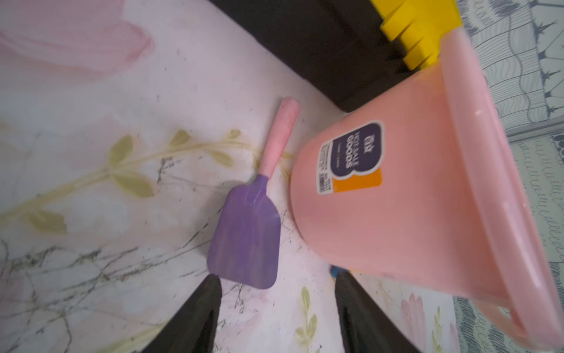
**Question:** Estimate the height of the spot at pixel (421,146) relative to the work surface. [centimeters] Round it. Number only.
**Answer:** 16

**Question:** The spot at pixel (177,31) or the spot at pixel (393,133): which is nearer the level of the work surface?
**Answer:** spot at pixel (177,31)

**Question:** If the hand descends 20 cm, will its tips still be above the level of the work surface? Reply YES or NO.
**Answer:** NO

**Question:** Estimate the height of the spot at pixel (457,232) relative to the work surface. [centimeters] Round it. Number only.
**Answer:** 16

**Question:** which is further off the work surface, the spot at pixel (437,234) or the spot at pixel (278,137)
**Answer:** spot at pixel (437,234)

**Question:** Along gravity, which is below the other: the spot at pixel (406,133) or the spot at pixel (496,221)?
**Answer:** spot at pixel (406,133)

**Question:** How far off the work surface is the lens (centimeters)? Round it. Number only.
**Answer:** 19

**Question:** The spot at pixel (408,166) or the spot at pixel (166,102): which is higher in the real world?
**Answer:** spot at pixel (408,166)

